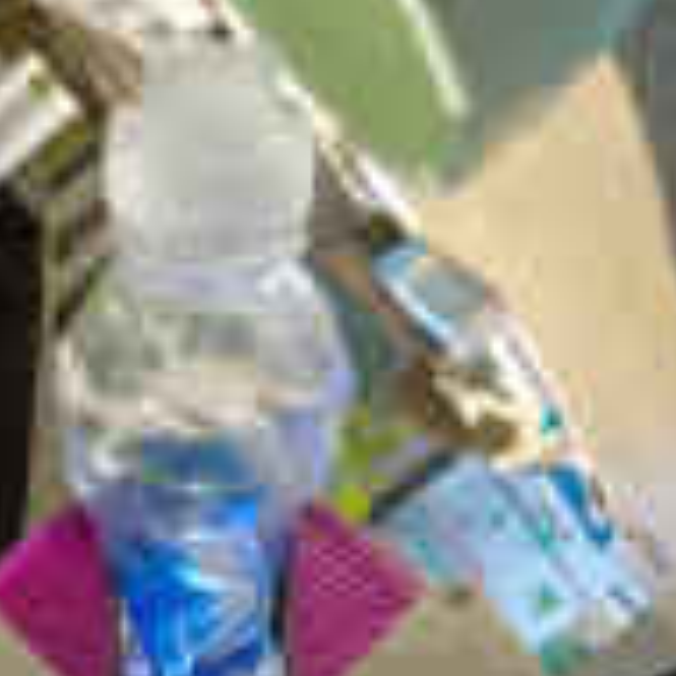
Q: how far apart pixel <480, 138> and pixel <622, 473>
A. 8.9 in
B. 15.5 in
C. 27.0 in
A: B.
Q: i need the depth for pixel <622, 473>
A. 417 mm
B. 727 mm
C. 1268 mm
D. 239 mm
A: A.
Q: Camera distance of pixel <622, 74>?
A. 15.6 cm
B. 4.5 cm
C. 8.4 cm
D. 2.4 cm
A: A.
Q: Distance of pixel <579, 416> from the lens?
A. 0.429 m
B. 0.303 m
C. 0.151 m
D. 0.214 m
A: A.
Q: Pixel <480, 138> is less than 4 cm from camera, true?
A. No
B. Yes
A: A.
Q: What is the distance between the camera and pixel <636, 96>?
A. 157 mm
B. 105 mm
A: A.
